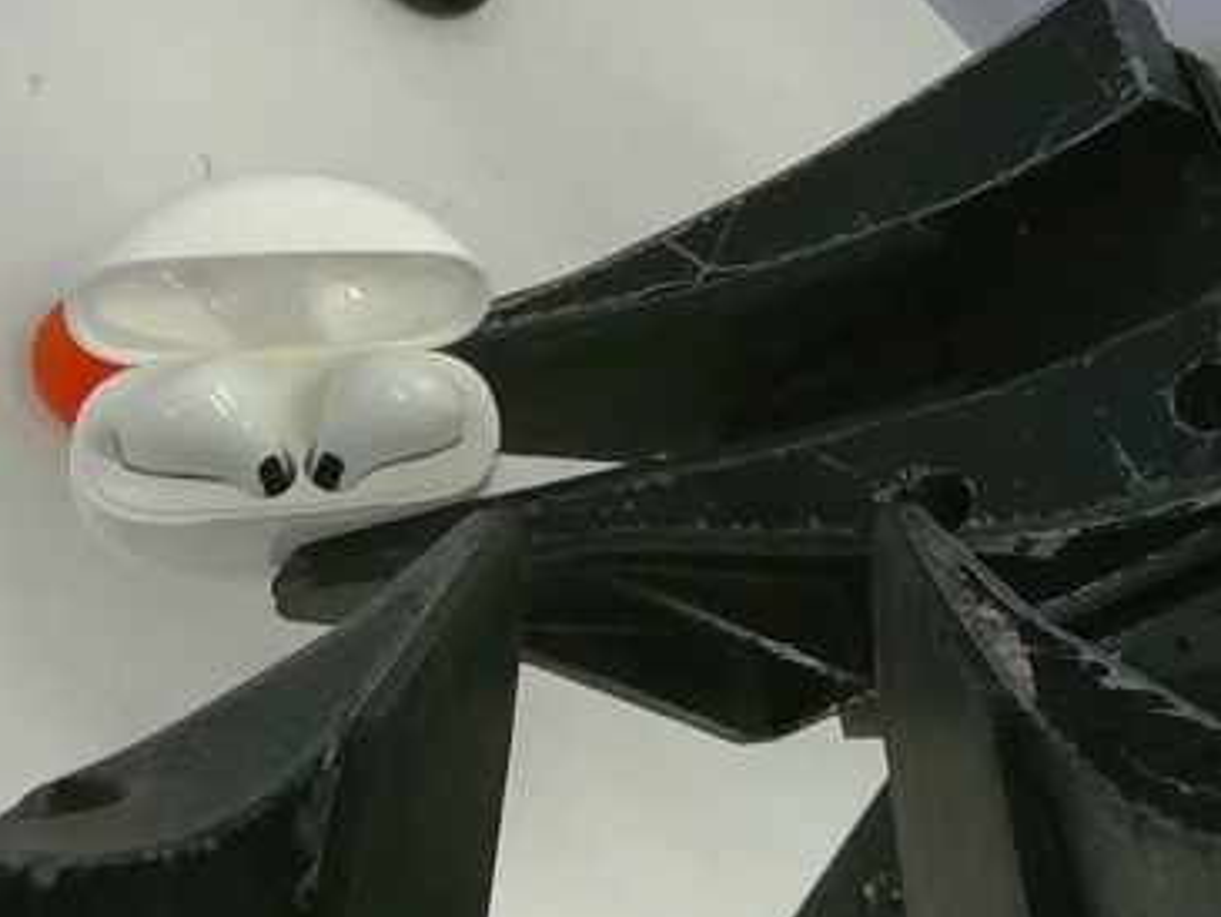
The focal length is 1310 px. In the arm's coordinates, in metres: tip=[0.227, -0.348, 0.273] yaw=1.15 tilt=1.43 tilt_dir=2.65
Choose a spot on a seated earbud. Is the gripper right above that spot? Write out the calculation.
Seated earbud: at (393, 409)
Spot straight below the gripper: (654, 564)
Offset right in the picture ~ -0.033 m
Offset up in the picture ~ 0.013 m
Picture right, in the arm's axes = (cos(yaw), sin(yaw)) = (cos(1.15), sin(1.15)) = (0.408, 0.913)
Picture up, in the arm's axes = (-sin(yaw), cos(yaw)) = (-0.913, 0.408)
Move = offset right * picture right + offset up * picture up = -0.033 * (0.408, 0.913) + 0.013 * (-0.913, 0.408) = (-0.025, -0.025) m
Target = tip + move = (0.227, -0.348) + (-0.025, -0.025) = (0.202, -0.373) m
Length of the move = sqrt((-0.025)**2 + (-0.025)**2) = 0.035 m
Lined up (within 0.02 m)? 0.035 >= 0.02, so no
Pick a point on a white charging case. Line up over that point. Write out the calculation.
White charging case: at (286, 269)
Spot straight below the gripper: (654, 564)
Offset right in the picture ~ -0.048 m
Offset up in the picture ~ 0.024 m
Picture right, in the arm's axes = (cos(yaw), sin(yaw)) = (cos(1.15), sin(1.15)) = (0.408, 0.913)
Picture up, in the arm's axes = (-sin(yaw), cos(yaw)) = (-0.913, 0.408)
Move = offset right * picture right + offset up * picture up = -0.048 * (0.408, 0.913) + 0.024 * (-0.913, 0.408) = (-0.041, -0.034) m
Target = tip + move = (0.227, -0.348) + (-0.041, -0.034) = (0.186, -0.382) m
Length of the move = sqrt((-0.041)**2 + (-0.034)**2) = 0.053 m
Lined up to begin with (within 0.02 m)? 0.053 >= 0.02, so no
